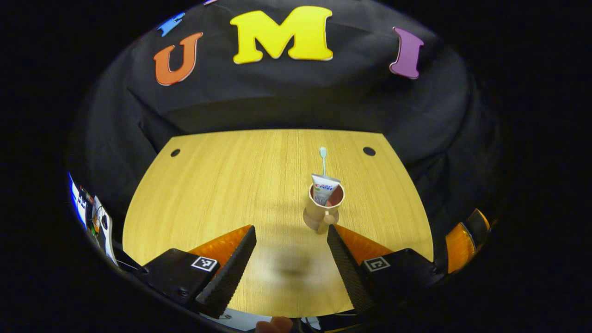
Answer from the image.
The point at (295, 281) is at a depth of 237 mm.
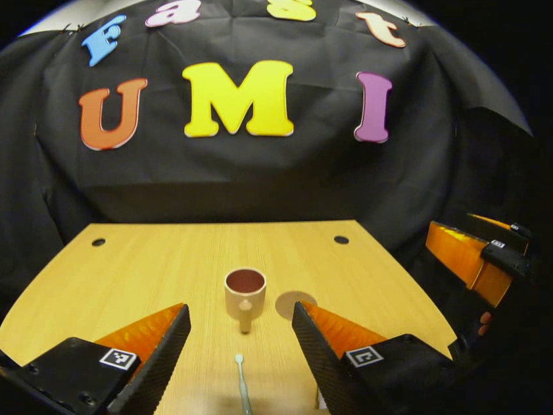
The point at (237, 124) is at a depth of 563 mm.
